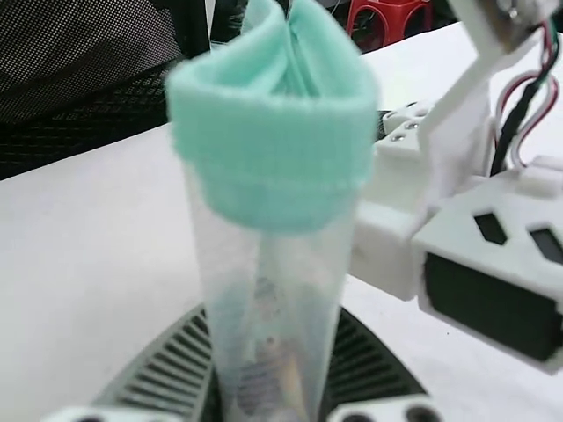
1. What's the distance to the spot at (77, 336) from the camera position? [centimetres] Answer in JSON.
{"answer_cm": 24.9}
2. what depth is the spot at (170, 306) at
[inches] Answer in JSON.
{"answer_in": 10.3}
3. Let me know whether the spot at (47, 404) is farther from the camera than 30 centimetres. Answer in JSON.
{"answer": false}
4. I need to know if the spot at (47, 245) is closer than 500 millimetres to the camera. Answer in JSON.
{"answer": true}
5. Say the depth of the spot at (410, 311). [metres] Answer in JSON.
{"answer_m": 0.258}
